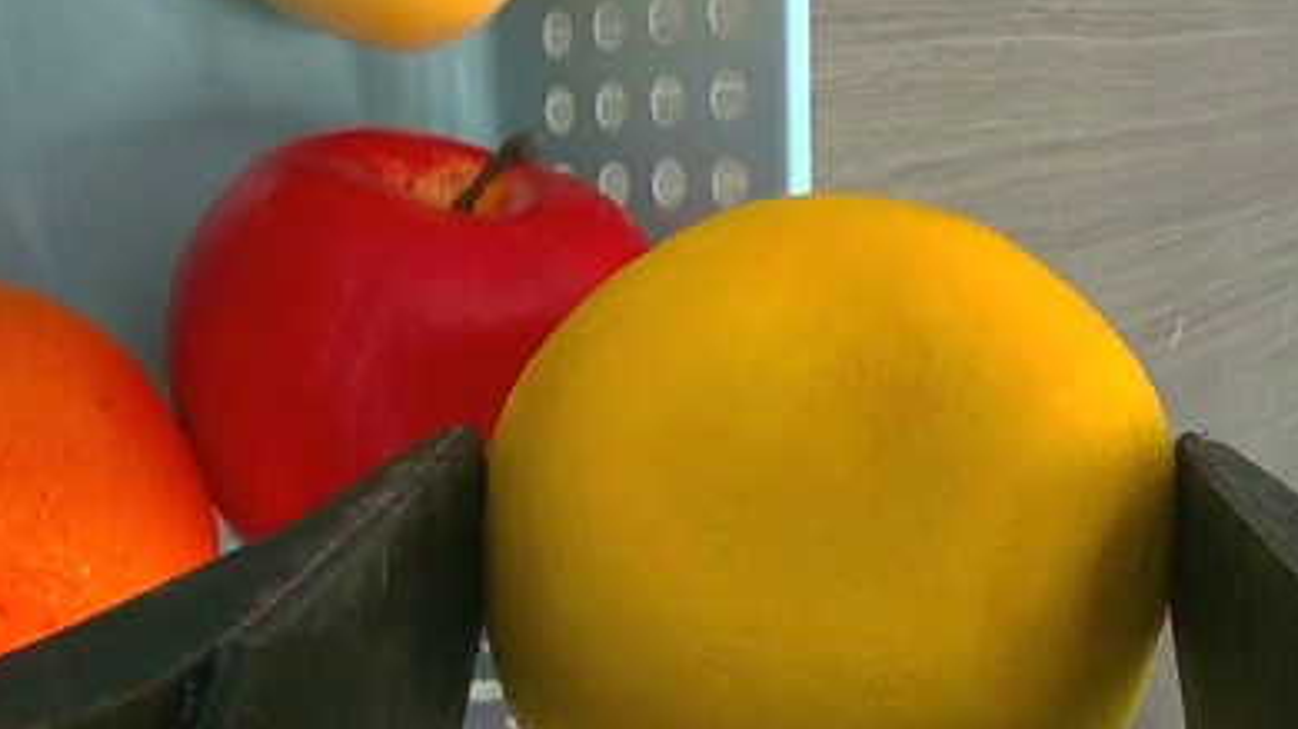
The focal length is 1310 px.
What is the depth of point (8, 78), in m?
0.20
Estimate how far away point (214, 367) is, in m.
0.18
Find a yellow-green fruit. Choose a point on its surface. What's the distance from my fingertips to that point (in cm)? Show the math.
Where the fingertips would meet: pixel (822, 452), depth ≈ 14.9 cm
Yellow-green fruit: pixel (830, 481), depth ≈ 12.0 cm
Ahead = object depth − fingertip depth = 12.0 − 14.9 = -2.9 cm
Right of the fingertips ≈ 0.1 cm
Down from the fingertips ≈ -0.1 cm
Straight-line distance = √(ahead² + right² + down²) = √((-2.9)² + 0.1² + (-0.1)²) = 2.9 cm
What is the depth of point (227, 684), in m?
0.08
